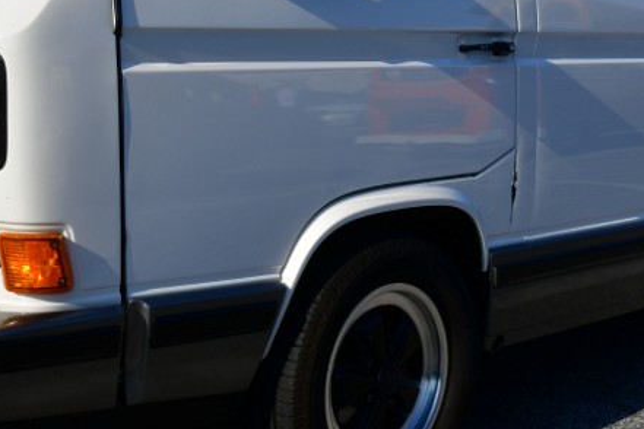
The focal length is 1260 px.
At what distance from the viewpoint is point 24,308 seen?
270cm

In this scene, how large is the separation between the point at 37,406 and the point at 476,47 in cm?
159

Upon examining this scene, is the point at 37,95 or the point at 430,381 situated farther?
the point at 430,381

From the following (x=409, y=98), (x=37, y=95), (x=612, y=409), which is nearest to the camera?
(x=37, y=95)

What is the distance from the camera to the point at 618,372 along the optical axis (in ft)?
16.3

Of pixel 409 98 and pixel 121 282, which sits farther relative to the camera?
pixel 409 98

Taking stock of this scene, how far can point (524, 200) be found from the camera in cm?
376

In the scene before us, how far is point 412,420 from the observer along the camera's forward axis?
3584 millimetres

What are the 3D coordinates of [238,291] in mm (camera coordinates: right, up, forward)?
(-196, -179, 3006)

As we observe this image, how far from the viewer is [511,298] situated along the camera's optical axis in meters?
3.79

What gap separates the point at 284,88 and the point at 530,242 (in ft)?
3.66

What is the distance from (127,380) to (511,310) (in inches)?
54.9

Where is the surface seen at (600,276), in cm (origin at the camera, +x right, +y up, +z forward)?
(90, -20, 412)

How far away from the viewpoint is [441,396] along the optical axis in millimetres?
3596

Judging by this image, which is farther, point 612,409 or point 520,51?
point 612,409

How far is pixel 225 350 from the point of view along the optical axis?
2.99 metres

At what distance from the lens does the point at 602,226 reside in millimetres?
4109

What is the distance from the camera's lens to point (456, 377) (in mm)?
3615

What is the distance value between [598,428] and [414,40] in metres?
1.64

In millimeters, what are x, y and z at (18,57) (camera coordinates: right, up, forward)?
(-626, 323, 2587)

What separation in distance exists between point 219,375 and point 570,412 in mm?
1832

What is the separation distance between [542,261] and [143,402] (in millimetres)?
1468

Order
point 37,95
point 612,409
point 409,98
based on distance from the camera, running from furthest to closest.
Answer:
point 612,409
point 409,98
point 37,95
